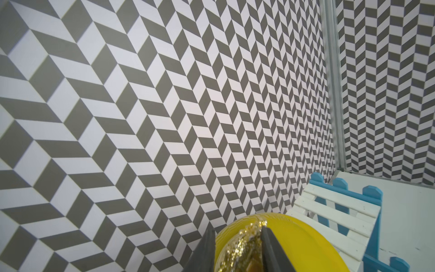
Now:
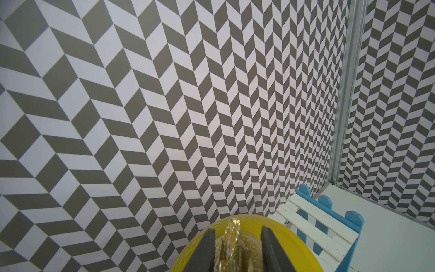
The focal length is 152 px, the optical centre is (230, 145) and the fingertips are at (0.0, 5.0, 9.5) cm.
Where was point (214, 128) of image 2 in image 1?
[219, 138]
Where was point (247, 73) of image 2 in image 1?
[239, 82]
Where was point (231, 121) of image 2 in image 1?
[233, 128]
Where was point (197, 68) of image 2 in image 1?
[195, 86]
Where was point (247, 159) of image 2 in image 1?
[255, 161]
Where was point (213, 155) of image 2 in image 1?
[223, 164]
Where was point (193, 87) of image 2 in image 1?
[194, 104]
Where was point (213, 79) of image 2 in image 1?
[210, 94]
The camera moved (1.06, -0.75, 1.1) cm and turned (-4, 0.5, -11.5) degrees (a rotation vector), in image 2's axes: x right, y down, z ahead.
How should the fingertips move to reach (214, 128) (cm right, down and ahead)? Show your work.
Same point in image 1: (219, 138)
Lens distortion: small
Corrected for the turn = (219, 138) rotated by (4, -0.5, 11.5) degrees = (220, 125)
Shift in x = 220 − 214 = 6 px, too small to triangulate
Depth by eye ≈ 26.9 cm
Right of the camera ≈ -2.7 cm
Down from the camera ≈ -2.9 cm
Offset = (right, down, depth) − fingertips = (-2.7, -2.9, 26.9) − (0.0, 5.0, 9.5) = (-2.7, -7.9, 17.4) cm
Would the fingertips close on that exact spot? no
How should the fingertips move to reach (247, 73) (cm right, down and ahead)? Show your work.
Same point in image 1: (239, 82)
Lens distortion: small
Corrected for the turn = (239, 82) rotated by (4, -0.5, 11.5) degrees = (252, 72)
Shift in x = 252 − 247 = 5 px, too small to triangulate
Depth by eye ≈ 27.8 cm
Right of the camera ≈ 3.0 cm
Down from the camera ≈ -12.5 cm
Offset = (right, down, depth) − fingertips = (3.0, -12.5, 27.8) − (0.0, 5.0, 9.5) = (3.0, -17.5, 18.3) cm
Would the fingertips close on that exact spot? no
